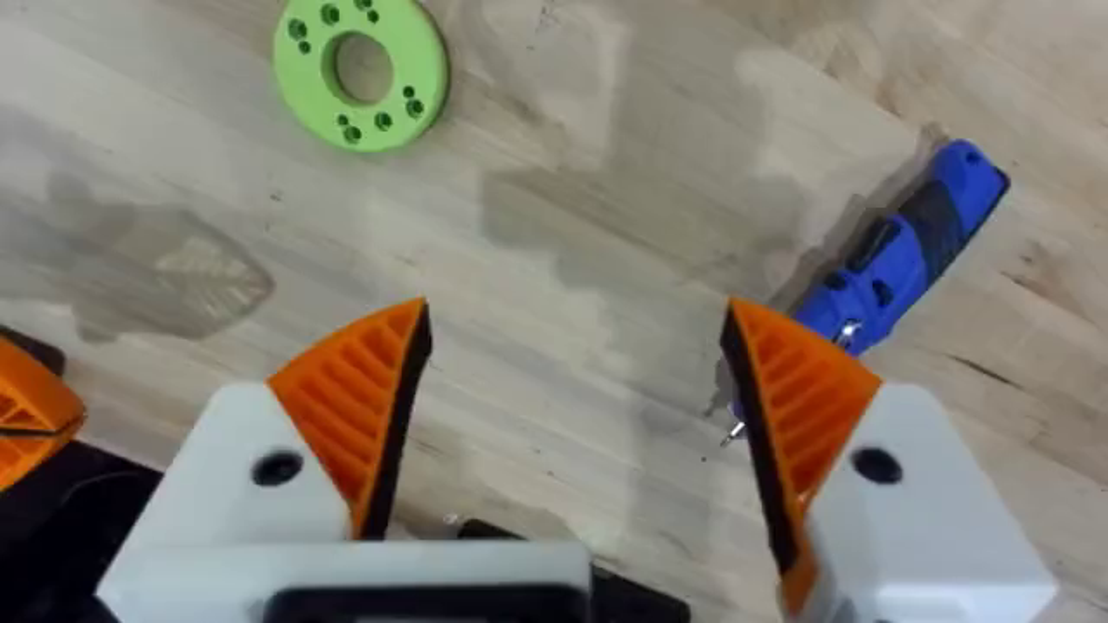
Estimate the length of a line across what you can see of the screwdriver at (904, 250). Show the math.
Real span ~ 4.9 cm
Endpoints: (872, 220), (935, 279)
Span in the image = sqrt((935 - 872)**2 + (279 - 220)**2) = 86 px
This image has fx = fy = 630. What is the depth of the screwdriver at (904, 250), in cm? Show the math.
Depth = focal length * real span / span in the image = 630 * 4.9 / 86 = 35.9 cm
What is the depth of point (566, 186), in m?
0.379
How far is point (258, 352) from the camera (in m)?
0.428
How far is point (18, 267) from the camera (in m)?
0.405
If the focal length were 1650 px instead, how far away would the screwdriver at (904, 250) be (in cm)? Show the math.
Depth = focal length * real span / span in the image = 1650 * 4.9 / 86 = 94.0 cm
